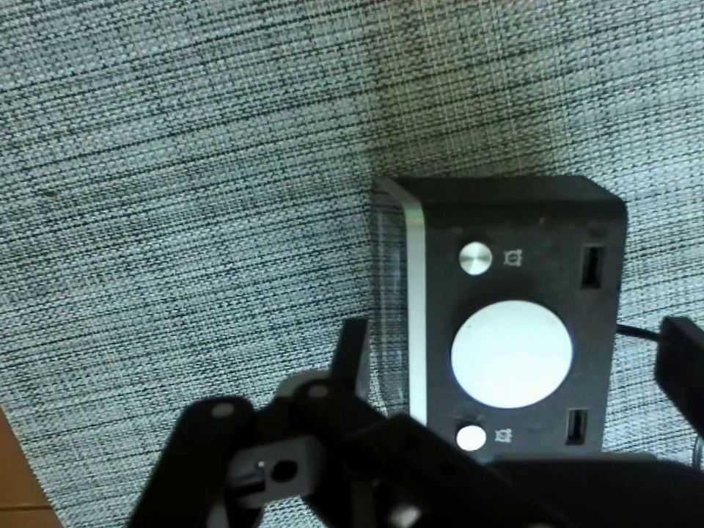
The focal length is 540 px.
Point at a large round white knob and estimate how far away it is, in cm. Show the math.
Location: (512, 354)
Opposite edges: (450, 354), (572, 354)
Size in the image = 572 - 450 = 122 px
Actual size ≈ 4.0 cm
Depth = focal length * actual size / size in the image = 540 * 4.0 / 122 = 17.7 cm
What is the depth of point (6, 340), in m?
0.248
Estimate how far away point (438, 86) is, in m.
0.213
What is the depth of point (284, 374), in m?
0.256
